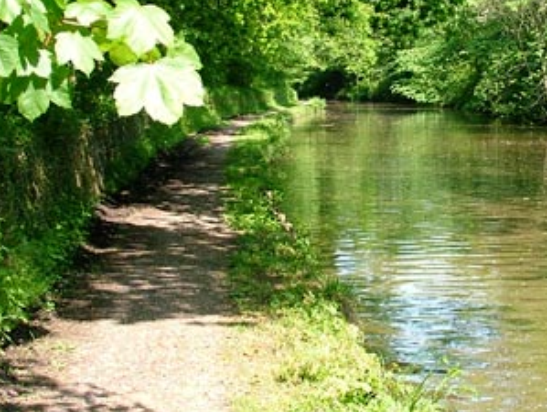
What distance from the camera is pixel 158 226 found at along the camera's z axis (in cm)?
1522

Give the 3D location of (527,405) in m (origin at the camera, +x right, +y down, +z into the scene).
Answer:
(2.16, 1.70, 8.34)

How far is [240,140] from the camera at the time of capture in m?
31.4

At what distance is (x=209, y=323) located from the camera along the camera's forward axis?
9.36 meters

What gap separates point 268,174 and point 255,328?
44.5 feet

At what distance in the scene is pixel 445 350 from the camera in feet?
32.7

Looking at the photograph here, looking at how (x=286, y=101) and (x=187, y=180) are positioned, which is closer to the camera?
(x=187, y=180)

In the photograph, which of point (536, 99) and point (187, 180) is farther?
point (536, 99)

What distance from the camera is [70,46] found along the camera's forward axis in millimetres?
2717

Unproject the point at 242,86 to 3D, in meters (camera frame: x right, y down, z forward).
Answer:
(-1.63, -6.36, 53.09)

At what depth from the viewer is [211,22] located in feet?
78.5

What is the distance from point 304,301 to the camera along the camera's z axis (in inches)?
394

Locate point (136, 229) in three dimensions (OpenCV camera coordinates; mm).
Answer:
(-2002, 344, 14834)

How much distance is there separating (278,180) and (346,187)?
186cm

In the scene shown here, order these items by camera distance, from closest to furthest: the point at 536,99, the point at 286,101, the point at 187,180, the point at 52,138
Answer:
the point at 52,138 < the point at 187,180 < the point at 536,99 < the point at 286,101

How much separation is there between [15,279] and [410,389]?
3.65 m

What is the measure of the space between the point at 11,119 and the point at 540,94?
4017 cm

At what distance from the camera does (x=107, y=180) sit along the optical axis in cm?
1795

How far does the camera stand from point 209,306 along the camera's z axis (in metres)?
10.1

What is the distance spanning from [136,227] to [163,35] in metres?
12.5

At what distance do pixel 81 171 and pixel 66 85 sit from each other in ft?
40.6

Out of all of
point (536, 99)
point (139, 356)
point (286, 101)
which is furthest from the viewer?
point (286, 101)

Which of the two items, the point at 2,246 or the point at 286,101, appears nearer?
the point at 2,246
